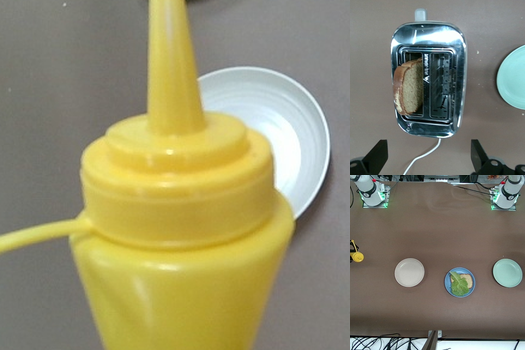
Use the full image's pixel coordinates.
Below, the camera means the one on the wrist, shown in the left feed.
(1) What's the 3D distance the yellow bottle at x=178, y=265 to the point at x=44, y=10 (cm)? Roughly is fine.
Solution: about 68 cm
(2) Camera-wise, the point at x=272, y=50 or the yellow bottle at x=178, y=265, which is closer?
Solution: the yellow bottle at x=178, y=265
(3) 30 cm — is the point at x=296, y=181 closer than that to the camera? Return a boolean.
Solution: false
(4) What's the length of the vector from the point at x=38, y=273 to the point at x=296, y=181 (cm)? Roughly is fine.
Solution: about 29 cm
